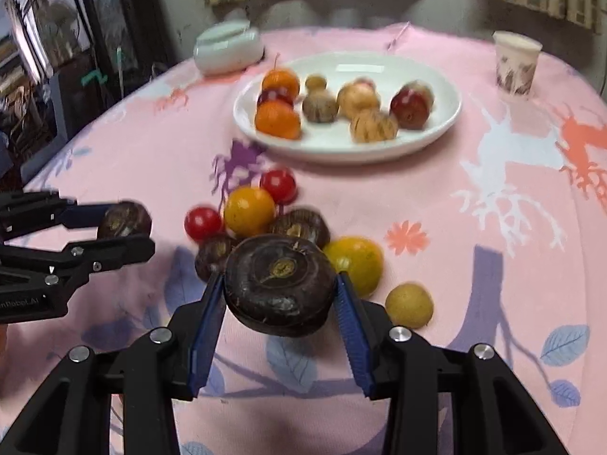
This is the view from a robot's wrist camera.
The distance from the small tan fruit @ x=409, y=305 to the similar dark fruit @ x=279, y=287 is 7.9 centimeters.
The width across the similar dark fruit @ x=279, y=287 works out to 4.4 centimeters.
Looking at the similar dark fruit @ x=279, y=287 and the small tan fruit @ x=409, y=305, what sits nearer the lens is the similar dark fruit.
